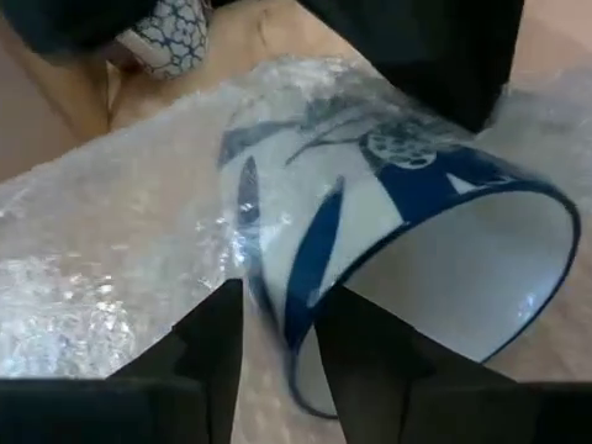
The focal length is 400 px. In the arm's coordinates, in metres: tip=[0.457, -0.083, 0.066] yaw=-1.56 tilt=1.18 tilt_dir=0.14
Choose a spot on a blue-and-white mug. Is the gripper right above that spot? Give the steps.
Blue-and-white mug: pixel (424, 210)
Where the gripper would land: (279, 296)
Offset right in the picture ~ 0.038 m
Offset up in the picture ~ 0.000 m
Picture right, in the arm's axes = (cos(yaw), sin(yaw)) = (cos(-1.56), sin(-1.56)) = (0.011, -1.000)
Picture up, in the arm's axes = (-sin(yaw), cos(yaw)) = (1.000, 0.011)
Move = offset right * picture right + offset up * picture up = 0.038 * (0.011, -1.000) + 0.000 * (1.000, 0.011) = (0.000, -0.038) m
Target = tip + move = (0.457, -0.083) + (0.000, -0.038) = (0.457, -0.121) m
Distance to move = sqrt(0.000**2 + (-0.038)**2) = 0.038 m
Lined up (within 0.02 m)? 0.038 >= 0.02, so no
